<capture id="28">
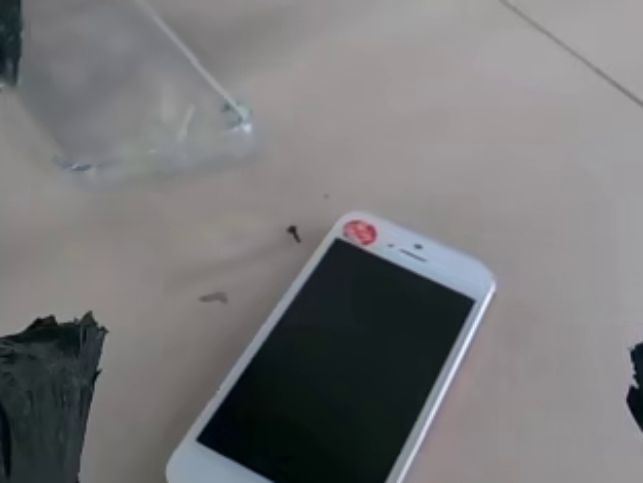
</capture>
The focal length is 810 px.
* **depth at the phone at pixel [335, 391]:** 0.224 metres.
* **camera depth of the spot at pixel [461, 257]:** 0.265 metres.
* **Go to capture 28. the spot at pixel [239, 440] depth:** 0.210 metres.
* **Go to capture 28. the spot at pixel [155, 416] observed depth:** 0.218 metres.
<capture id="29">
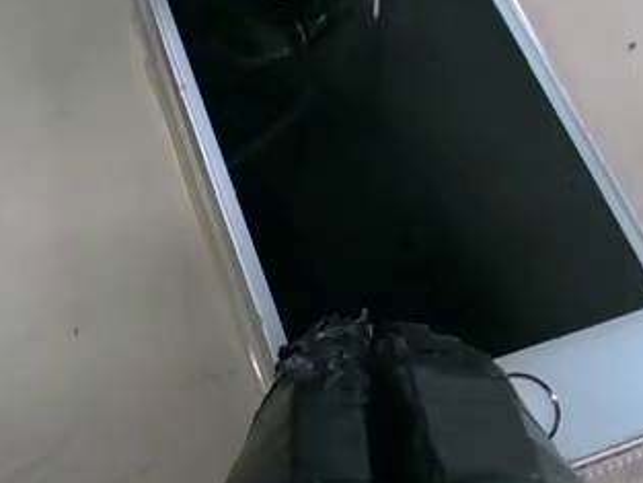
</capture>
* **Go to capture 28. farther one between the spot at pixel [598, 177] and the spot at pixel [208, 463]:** The spot at pixel [598, 177].
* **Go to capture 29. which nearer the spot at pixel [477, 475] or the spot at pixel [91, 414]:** The spot at pixel [477, 475].
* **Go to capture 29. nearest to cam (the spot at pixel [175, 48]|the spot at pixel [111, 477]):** The spot at pixel [111, 477].
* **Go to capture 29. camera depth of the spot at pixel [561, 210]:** 0.119 metres.
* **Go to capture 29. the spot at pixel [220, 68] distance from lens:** 0.127 metres.
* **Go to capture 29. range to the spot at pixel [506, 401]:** 0.075 metres.
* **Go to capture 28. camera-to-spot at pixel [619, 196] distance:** 0.297 metres.
